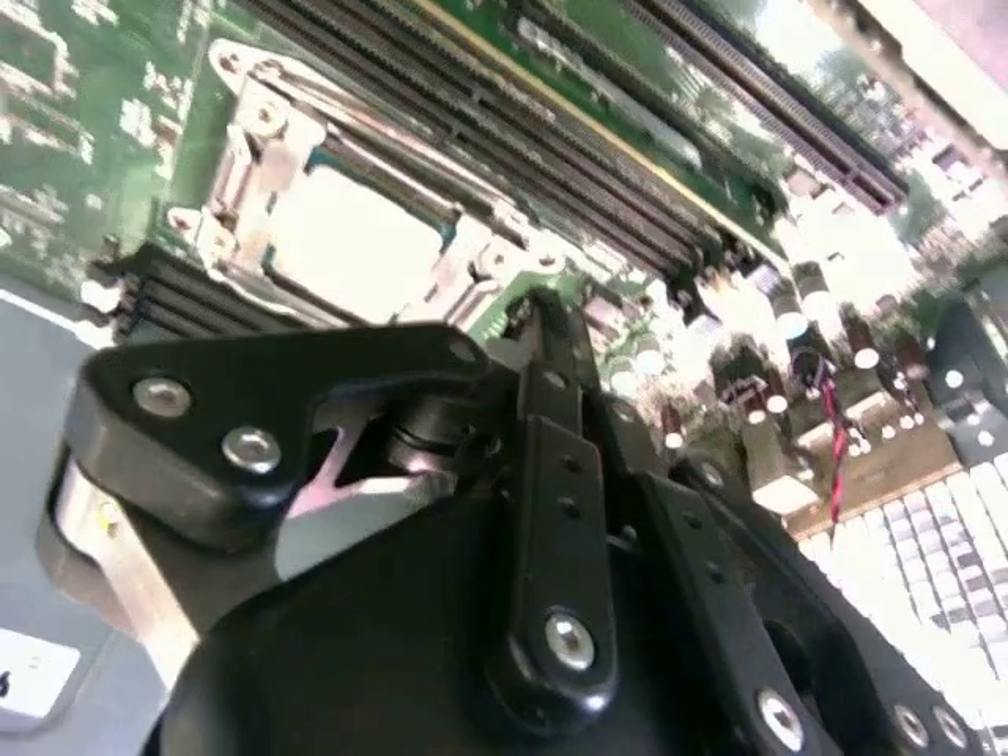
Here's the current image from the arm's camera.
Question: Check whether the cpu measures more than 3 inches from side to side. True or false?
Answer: false

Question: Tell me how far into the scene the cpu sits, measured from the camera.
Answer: 6.9 inches

